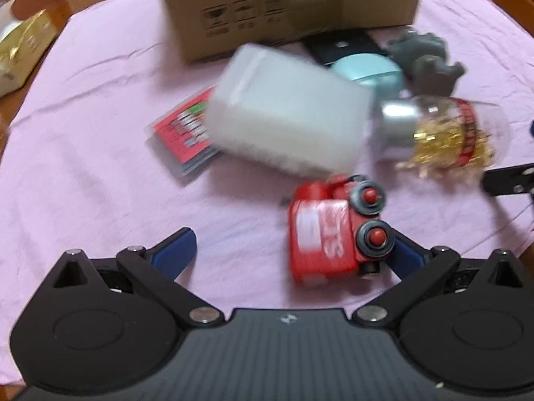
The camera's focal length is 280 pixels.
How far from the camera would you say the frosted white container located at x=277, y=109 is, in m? That's 0.141 m.
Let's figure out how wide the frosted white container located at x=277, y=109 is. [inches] The frosted white container located at x=277, y=109: about 3.2 in.
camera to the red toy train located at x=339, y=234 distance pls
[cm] Somewhere near 12.5 cm.
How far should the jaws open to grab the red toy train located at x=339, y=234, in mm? Looks like 43 mm.
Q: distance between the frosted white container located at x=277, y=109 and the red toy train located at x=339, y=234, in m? I'd say 0.068 m.
